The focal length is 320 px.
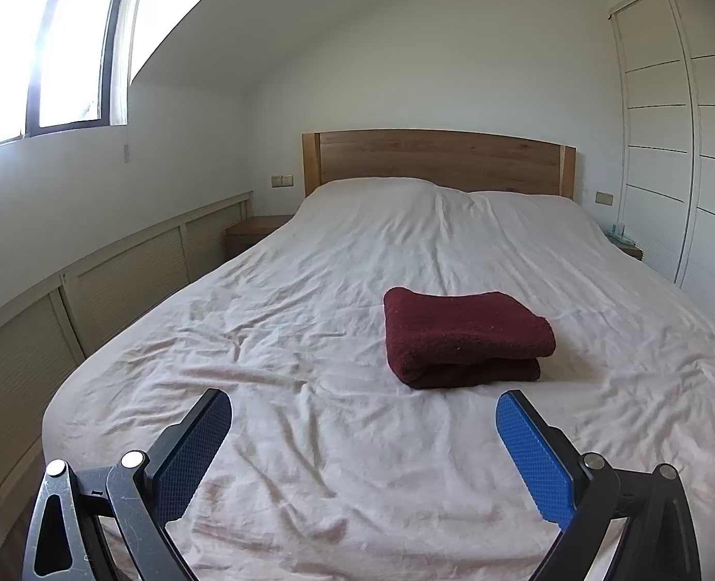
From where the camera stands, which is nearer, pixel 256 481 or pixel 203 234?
pixel 256 481

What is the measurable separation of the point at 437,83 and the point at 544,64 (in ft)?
2.71

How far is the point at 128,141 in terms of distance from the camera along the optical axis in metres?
1.04

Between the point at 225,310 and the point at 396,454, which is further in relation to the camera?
the point at 225,310

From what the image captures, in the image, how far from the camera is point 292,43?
1.63 m

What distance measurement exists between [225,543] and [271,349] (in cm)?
36.3

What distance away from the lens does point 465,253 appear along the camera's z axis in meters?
1.04

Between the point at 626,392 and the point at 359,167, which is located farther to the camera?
the point at 359,167

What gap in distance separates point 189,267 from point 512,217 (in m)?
1.76

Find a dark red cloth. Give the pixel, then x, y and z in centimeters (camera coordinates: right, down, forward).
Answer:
(465, 336), at (15.9, 6.7, 44.8)

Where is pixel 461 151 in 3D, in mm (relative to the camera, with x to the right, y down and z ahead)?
(679, -913, 1872)

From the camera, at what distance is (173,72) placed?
1.16 meters

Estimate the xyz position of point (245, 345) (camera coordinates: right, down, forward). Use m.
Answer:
(-0.210, 0.103, 0.567)

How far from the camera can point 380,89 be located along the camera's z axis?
182.5 cm

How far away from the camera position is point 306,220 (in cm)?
148.5

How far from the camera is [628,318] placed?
22.98 inches

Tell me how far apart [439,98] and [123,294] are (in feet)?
7.00

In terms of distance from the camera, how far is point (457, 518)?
250 millimetres

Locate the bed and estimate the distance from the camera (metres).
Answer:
[308, 467], 0.327 metres

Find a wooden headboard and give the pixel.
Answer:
(439, 161)
